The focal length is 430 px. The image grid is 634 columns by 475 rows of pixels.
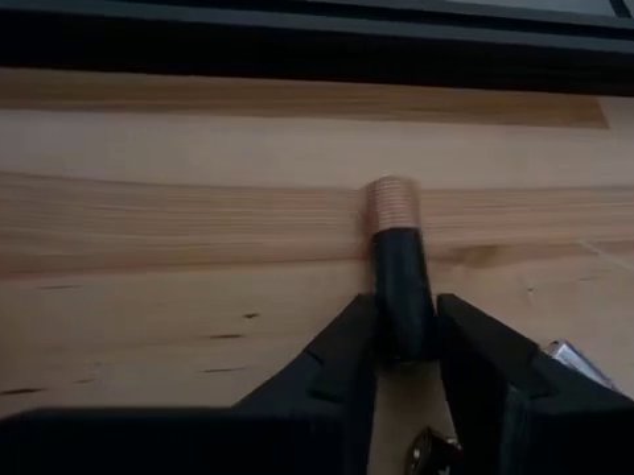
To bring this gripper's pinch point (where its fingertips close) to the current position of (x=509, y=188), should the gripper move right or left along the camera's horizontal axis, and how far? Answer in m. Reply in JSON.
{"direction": "right", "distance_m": 0.036}

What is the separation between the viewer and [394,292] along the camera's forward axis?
9.6 centimetres

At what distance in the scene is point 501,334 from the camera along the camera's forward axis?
7.7 cm

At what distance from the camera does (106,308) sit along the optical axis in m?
0.101

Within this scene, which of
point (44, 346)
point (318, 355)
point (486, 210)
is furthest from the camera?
point (486, 210)

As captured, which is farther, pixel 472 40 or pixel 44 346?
pixel 472 40

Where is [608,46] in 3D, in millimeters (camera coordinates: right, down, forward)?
(100, -66, 136)

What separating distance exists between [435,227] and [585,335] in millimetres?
48

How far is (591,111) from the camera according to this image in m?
0.139

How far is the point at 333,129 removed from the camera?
127mm

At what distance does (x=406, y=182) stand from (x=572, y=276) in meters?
0.053

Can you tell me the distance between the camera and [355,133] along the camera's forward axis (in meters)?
0.128

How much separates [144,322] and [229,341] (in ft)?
0.063

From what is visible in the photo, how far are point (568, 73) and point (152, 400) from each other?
16.1 cm

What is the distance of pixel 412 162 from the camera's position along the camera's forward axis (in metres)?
0.124

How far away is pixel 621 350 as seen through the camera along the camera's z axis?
103 mm

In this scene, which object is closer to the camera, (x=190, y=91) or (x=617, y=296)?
(x=617, y=296)

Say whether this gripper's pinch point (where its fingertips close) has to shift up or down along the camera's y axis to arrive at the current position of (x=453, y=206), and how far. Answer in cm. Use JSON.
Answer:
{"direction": "up", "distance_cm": 2.9}

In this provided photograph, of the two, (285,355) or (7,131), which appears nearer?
(285,355)

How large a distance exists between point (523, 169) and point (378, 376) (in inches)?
3.10

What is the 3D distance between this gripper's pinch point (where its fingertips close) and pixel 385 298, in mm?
14

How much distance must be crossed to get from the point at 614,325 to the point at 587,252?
0.070 feet

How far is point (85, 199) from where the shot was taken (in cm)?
11.3

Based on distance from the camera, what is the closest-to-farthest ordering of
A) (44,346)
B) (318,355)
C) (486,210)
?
(318,355)
(44,346)
(486,210)

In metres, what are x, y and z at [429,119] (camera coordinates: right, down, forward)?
(0.036, -0.037, 0.132)

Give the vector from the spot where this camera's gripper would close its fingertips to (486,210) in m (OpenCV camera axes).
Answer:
(0.028, -0.028, 0.011)

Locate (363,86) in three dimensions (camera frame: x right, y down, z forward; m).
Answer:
(0.015, -0.048, 0.136)
